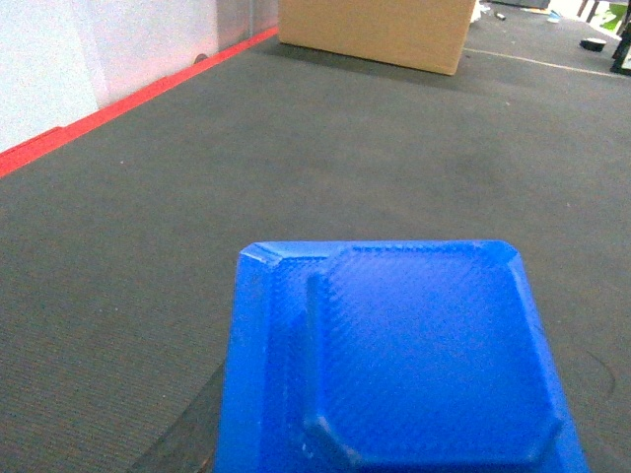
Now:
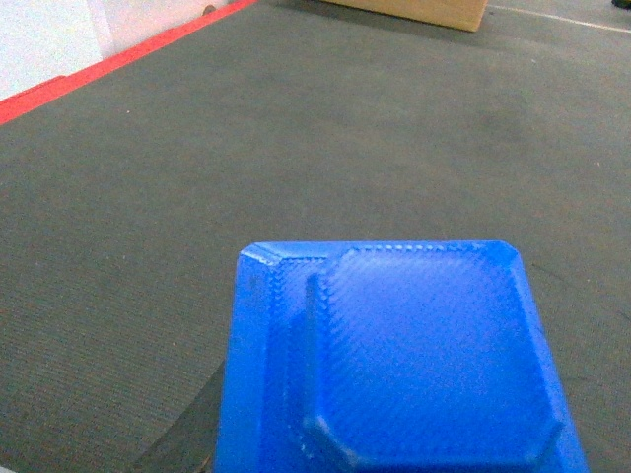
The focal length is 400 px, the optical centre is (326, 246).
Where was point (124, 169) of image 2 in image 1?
[118, 221]
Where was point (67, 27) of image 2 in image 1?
[65, 82]
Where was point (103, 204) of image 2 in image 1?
[97, 256]
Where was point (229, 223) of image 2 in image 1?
[218, 272]
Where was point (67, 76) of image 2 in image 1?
[65, 126]
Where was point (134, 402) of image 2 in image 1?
[125, 456]
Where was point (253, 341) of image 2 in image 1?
moved
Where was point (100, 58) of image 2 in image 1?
[96, 108]
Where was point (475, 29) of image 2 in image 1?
[453, 72]
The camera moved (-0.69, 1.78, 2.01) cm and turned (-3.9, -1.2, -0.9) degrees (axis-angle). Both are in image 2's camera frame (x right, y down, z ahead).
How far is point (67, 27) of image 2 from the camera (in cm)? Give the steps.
In image 1: (65, 82)
Lens distortion: small
Without the rotation = (65, 82) rotated by (3.9, 1.2, 0.9) degrees = (72, 48)
Parallax in y = 48 − 27 = 21 px
Pixels from centre = 48 − 246 = -198 px
Depth = (focal length × move down − pixels from centre × move ahead) ÷ parallax = (400 × 1.78 − (-198) × 2.01) ÷ 21 = (712 − (-397.98)) ÷ 21 = 1109.98 ÷ 21 = 52.9 cm
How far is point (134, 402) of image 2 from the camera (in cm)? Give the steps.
In image 1: (125, 456)
Lens distortion: small
Without the rotation = (125, 456) rotated by (3.9, 1.2, 0.9) degrees = (139, 418)
Parallax in y = 418 − 402 = 16 px
Pixels from centre = 418 − 246 = 172 px
Depth = (focal length × move down − pixels from centre × move ahead) ÷ parallax = (400 × 1.78 − 172 × 2.01) ÷ 16 = (712 − 345.72) ÷ 16 = 366.28 ÷ 16 = 22.9 cm
